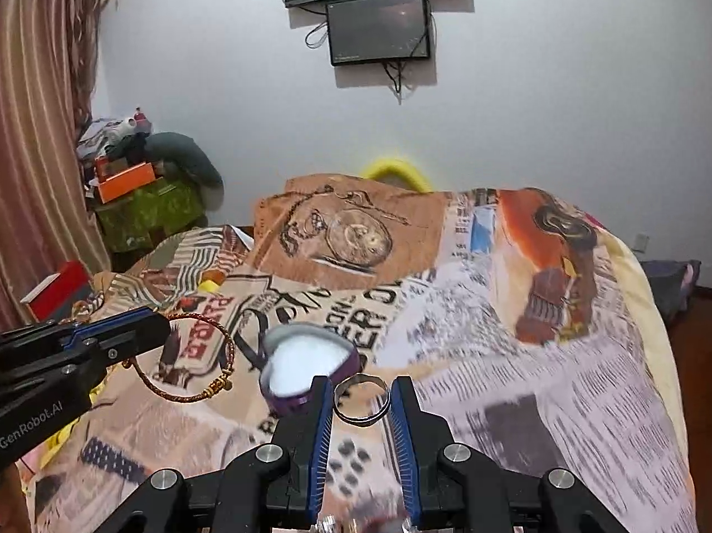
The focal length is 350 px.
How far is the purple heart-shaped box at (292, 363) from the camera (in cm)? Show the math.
Actual size ≈ 9.4 cm
Opposite edges: (259, 384), (338, 335)
Apparent size = √((338 - 259)² + (384 - 335)²) = 93 px
Distance from the camera = focal length · actual size / apparent size = 350 · 9.4 / 93 = 35.4 cm
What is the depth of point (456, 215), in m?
0.75
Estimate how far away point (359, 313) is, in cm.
41.1
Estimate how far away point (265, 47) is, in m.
1.17
